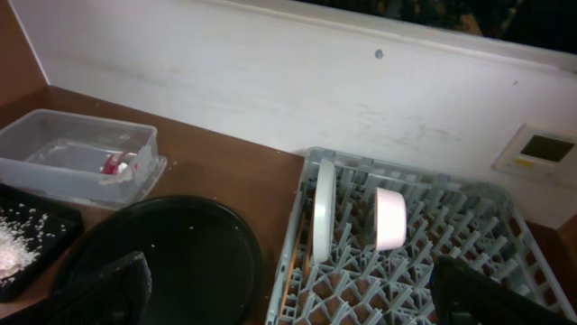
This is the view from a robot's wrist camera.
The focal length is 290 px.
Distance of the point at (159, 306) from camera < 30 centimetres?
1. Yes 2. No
2
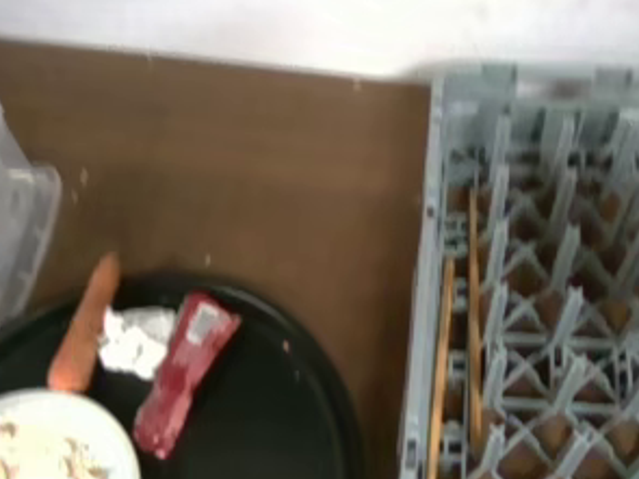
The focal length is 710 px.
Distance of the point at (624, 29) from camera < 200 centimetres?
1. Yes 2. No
1
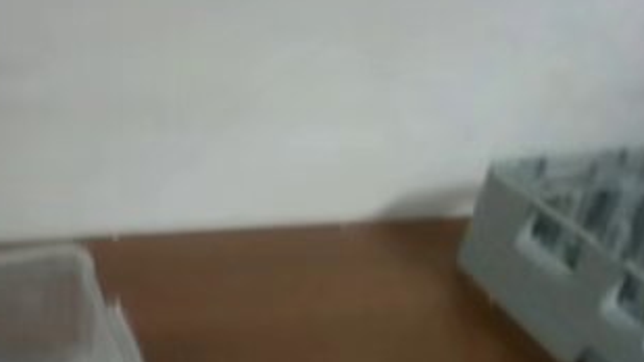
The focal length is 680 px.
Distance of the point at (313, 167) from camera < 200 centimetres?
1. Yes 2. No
1
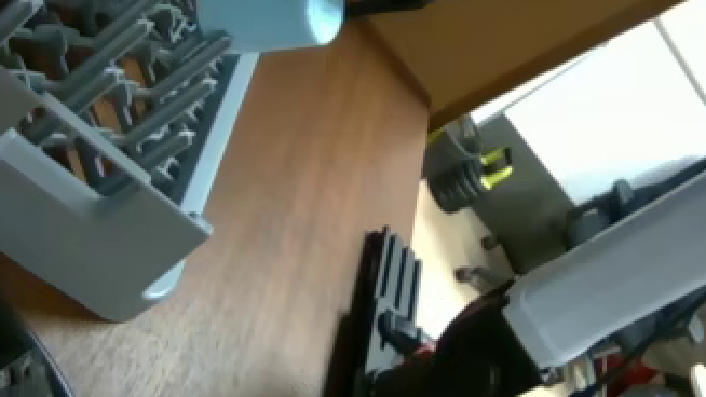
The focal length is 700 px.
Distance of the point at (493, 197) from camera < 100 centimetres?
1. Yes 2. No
2
